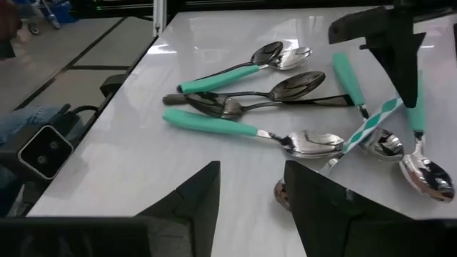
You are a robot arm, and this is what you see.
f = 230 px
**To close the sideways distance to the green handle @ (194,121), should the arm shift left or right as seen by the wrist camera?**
Left.

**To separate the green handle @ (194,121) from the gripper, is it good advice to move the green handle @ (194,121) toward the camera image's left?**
Yes.

